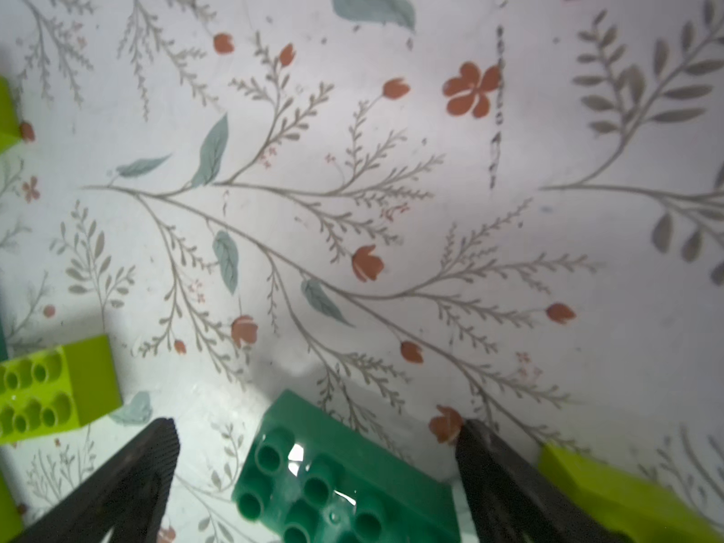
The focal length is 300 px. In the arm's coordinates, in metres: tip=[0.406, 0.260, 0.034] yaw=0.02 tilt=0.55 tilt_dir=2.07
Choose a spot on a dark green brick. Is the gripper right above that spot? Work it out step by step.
Dark green brick: at (338, 483)
Spot straight below the gripper: (319, 439)
Error right in the picture ≈ 0.007 m
Error up in the picture ≈ -0.009 m
Picture right, in the arm's axes = (cos(yaw), sin(yaw)) = (cos(0.02), sin(0.02)) = (1.000, 0.020)
Picture up, in the arm's axes = (-sin(yaw), cos(yaw)) = (-0.020, 1.000)
Move = error right × picture right + error up × picture up = 0.007 × (1.000, 0.020) + (-0.009) × (-0.020, 1.000) = (0.007, -0.009) m
New position = tip + move = (0.406, 0.260) + (0.007, -0.009) = (0.413, 0.251) m
Length of the move = √(0.007² + (-0.009)²) = 0.011 m
Lined up (within 0.02 m)? 0.011 < 0.02, so yes
